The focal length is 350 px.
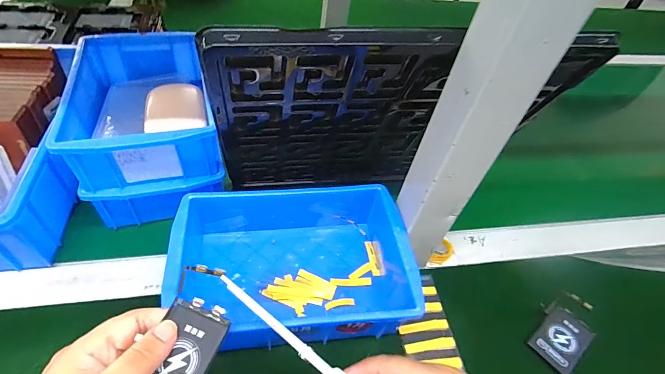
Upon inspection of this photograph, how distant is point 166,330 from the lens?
0.710ft

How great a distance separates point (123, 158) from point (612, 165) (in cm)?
198.4

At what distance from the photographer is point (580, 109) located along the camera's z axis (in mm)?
1402

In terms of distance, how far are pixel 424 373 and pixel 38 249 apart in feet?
1.145

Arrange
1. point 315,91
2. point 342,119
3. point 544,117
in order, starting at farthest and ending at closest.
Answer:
point 544,117, point 342,119, point 315,91

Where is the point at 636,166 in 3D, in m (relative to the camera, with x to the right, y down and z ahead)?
(1.339, -0.089, 1.612)

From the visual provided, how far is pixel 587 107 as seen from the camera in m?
1.388

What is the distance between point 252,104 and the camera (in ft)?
0.879

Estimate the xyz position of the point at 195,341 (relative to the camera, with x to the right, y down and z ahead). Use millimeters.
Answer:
(-89, 100, 222)

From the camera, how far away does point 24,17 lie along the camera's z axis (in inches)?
22.19

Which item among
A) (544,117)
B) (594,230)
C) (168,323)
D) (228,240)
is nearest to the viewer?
(168,323)

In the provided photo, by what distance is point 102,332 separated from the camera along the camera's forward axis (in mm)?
205

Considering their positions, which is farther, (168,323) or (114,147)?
(114,147)

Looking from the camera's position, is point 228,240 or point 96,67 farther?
point 96,67

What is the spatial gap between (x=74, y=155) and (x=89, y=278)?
125 millimetres

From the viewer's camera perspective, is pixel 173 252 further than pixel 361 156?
No

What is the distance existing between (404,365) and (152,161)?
267mm

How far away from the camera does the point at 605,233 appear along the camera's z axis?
17.44 inches

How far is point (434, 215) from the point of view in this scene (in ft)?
1.010

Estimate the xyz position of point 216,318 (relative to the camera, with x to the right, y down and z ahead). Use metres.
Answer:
(-0.078, 0.088, 0.232)

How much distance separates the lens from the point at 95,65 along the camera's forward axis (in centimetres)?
39.5

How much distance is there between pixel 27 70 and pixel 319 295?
0.444 m

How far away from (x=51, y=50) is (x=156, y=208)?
26.3 cm
